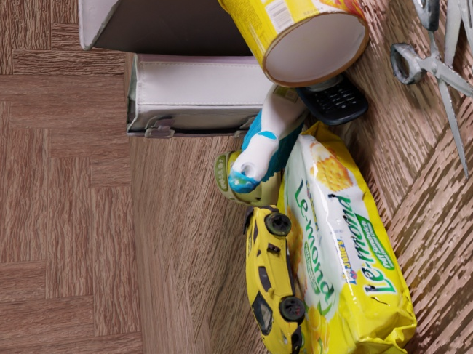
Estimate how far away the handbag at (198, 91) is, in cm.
89.2
